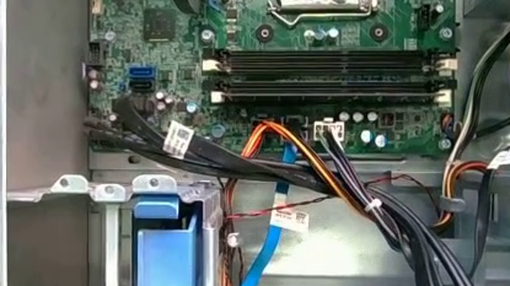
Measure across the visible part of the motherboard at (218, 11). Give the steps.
Physical size: about 24.0 cm
Endpoints: (90, 11), (455, 13)
Size in the image = sqrt((455 - 90)^2 + (13 - 11)^2) = 365 px
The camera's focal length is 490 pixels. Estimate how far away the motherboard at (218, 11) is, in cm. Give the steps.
Distance = focal length * physical size / size in the image = 490 * 24.0 / 365 = 32.2 cm
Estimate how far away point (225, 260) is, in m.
0.267
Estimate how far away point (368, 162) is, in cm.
32.6
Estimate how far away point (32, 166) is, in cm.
25.7
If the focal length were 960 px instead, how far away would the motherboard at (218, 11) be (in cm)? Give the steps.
Distance = focal length * physical size / size in the image = 960 * 24.0 / 365 = 63.1 cm
